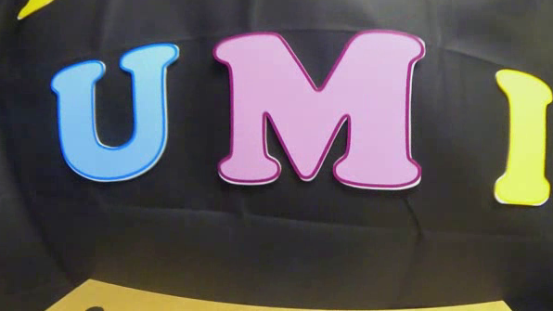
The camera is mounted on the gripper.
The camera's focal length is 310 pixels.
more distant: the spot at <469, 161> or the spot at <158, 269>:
the spot at <158, 269>
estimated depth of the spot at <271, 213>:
55 centimeters
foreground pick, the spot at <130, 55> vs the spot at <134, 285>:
the spot at <130, 55>
